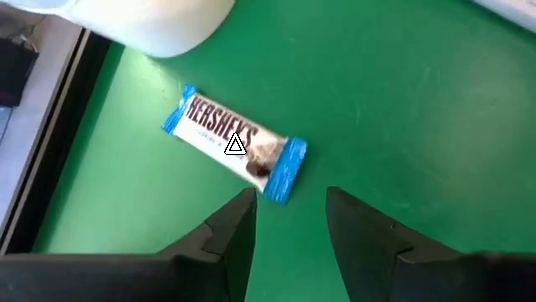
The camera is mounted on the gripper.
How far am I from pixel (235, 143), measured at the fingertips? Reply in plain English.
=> The distance from the fingertips to pixel (235, 143) is 5.5 centimetres.
